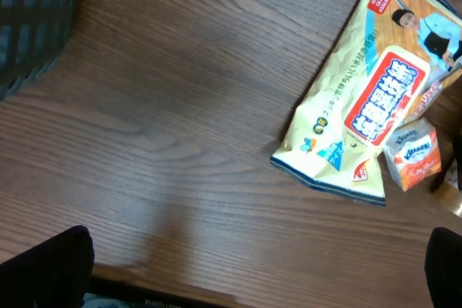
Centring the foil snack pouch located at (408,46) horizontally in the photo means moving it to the left.
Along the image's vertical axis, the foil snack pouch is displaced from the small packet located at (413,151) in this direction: up.
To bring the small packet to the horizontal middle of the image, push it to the left.
